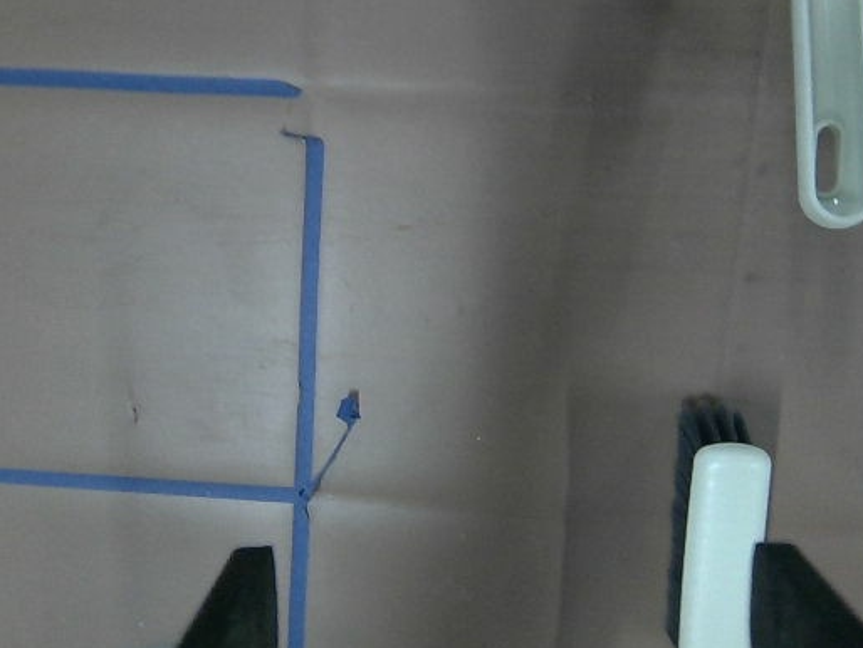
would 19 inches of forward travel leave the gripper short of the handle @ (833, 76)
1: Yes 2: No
2
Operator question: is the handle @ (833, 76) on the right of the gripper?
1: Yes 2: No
1
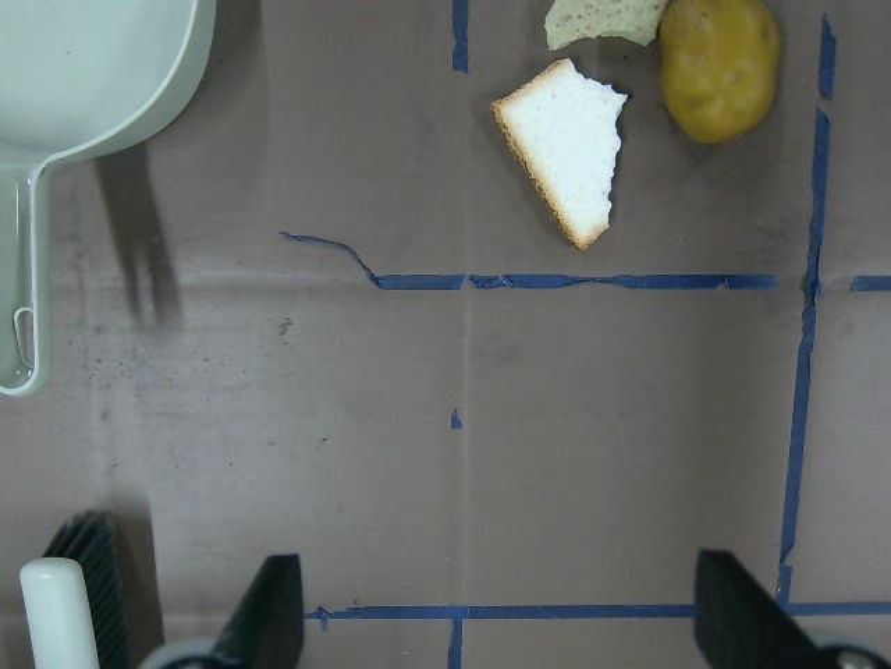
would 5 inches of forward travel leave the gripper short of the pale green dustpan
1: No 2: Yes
2
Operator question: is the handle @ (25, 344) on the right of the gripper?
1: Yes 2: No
2
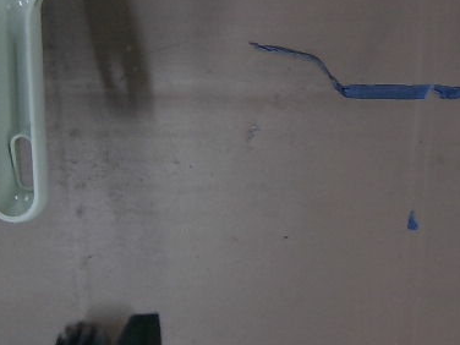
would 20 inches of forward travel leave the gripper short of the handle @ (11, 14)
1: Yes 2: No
2
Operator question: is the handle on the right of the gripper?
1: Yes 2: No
2
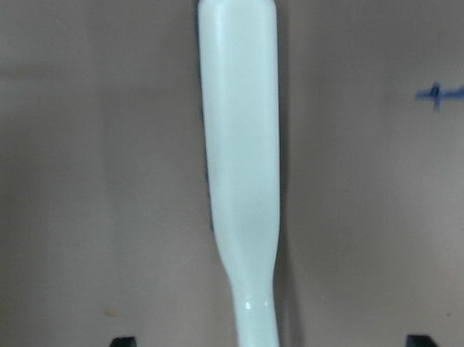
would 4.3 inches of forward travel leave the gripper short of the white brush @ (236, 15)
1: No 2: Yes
1
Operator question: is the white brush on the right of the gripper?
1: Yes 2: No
2
